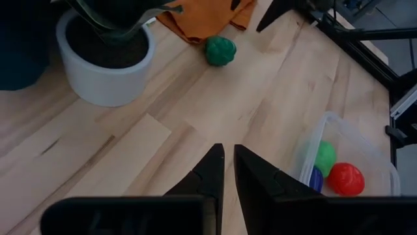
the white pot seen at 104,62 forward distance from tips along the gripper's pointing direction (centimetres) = 11.9
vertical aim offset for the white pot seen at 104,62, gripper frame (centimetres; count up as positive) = +3.8
